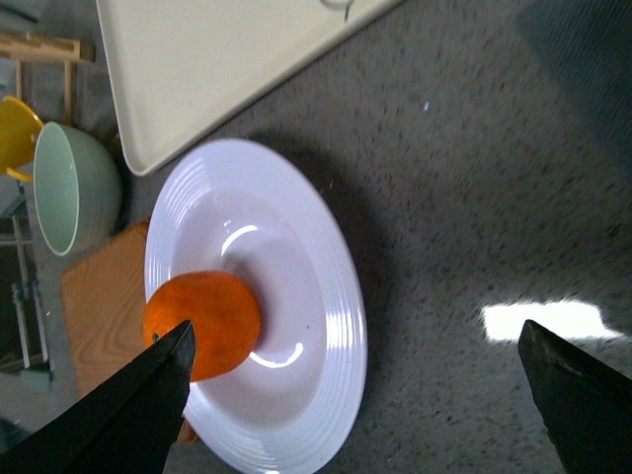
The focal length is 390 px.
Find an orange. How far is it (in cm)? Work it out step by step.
Pixel: (211, 298)
Opposite edges: (161, 287), (247, 355)
Apparent size = √((247 − 161)² + (355 − 287)²) = 110 px
Real size ≈ 7.3 cm
Depth = focal length × real size / apparent size = 390 × 7.3 / 110 = 25.9 cm
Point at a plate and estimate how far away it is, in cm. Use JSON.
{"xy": [238, 211], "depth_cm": 28.0}
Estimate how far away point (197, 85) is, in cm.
30.9
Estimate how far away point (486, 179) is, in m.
0.178
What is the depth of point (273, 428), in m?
0.250
